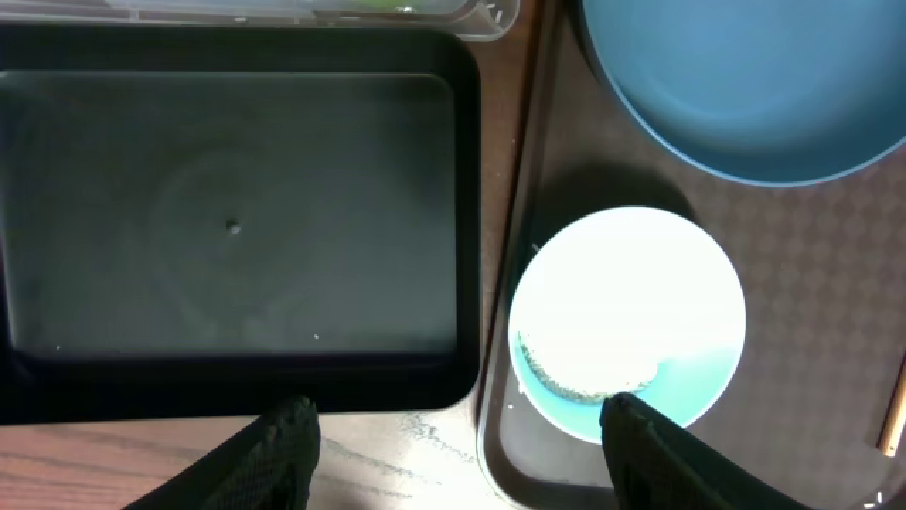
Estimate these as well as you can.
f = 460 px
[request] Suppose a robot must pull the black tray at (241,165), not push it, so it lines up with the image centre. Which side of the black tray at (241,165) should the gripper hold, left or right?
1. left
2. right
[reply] 2
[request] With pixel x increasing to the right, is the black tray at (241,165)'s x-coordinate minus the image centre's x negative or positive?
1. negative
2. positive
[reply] 1
